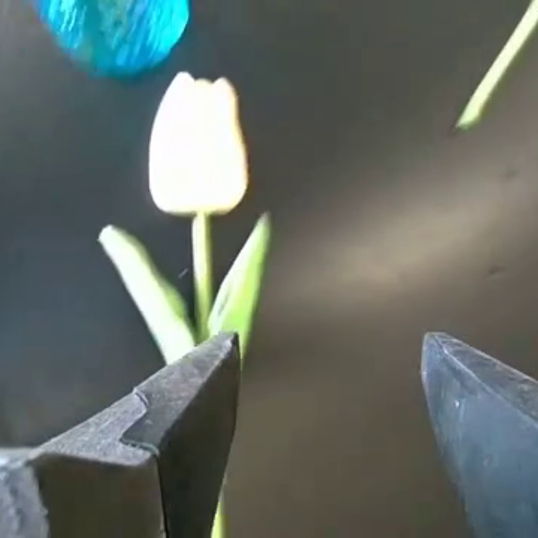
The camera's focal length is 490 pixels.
The blue vase at [118, 35] is how far from the camera? Use a full sentence.
Relative to the camera, the blue vase at [118, 35] sits at a depth of 17.7 cm.
Given the gripper's current pointing direction, how far ahead of the fingertips is the long leaf at [156, 296]? Use a full sentence.
Along the gripper's pointing direction, the long leaf at [156, 296] lies ahead of the fingertips by 7.2 cm.
How far must the jaws travel forward to reach the level of the stem at [202, 218]? Use a full sentence.
Only counting the approach direction, the stem at [202, 218] is forward of the fingertip plane by 9.6 cm.
What lateral offset separates the long leaf at [156, 296] from the gripper's fingertips? Use a full sentence.
Taken left-right from the claw, the long leaf at [156, 296] is located 6.2 cm to the left.
For the fingers to point straight at the blue vase at [118, 35], how much horizontal and vertical travel is needed? Use a full sentence.
For a straight-on approach to the blue vase at [118, 35], shift the end effector 7.5 cm to the left and 7.7 cm up.
the move, not forward, that aims the claw at the stem at [202, 218]? Use a full sentence.
For the TCP to aim directly at the stem at [202, 218], the required in-plane correction is 4.7 cm to the left and 0.9 cm up.
